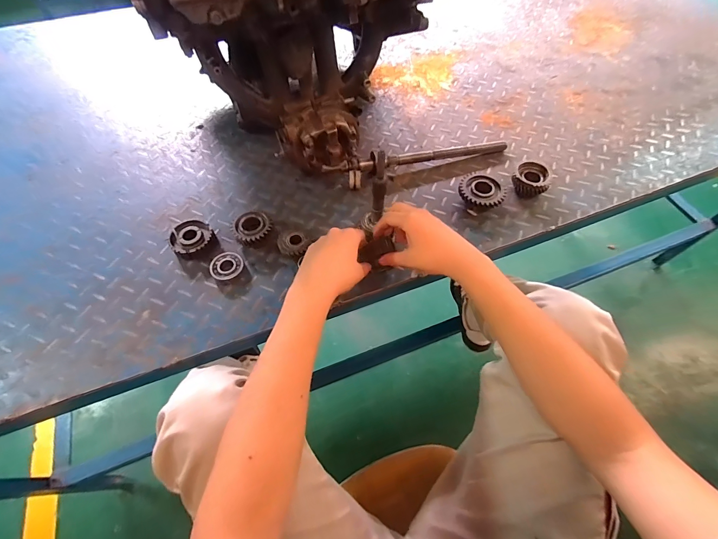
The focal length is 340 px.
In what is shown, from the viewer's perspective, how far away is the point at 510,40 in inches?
34.53

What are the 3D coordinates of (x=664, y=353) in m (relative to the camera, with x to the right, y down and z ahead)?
(0.975, 0.269, 1.077)

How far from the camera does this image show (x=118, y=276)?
1.758ft

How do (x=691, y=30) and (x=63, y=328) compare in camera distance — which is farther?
(x=691, y=30)

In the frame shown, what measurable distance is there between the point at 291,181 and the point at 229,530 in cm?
52.8

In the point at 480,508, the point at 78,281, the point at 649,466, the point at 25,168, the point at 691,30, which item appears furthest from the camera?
the point at 691,30

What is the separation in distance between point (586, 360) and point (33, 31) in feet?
4.83

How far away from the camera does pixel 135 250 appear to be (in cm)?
55.8

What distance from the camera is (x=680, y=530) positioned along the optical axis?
0.917 ft

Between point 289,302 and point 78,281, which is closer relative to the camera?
point 289,302

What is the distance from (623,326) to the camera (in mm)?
1322

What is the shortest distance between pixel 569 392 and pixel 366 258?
0.989ft

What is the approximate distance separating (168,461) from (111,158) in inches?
24.00

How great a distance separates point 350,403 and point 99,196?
2.842 ft

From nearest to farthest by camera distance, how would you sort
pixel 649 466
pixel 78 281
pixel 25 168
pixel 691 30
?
pixel 649 466
pixel 78 281
pixel 25 168
pixel 691 30

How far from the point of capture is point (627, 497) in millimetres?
318

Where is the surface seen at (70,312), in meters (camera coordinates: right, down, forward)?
(-0.425, 0.063, 0.497)

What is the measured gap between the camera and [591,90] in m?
0.77

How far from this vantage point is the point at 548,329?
391mm

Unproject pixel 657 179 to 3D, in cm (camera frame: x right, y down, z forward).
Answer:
(55.6, -16.8, 63.0)

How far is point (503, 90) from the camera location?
2.537 ft

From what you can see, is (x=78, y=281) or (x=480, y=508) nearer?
(x=480, y=508)

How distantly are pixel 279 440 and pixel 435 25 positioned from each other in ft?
3.48
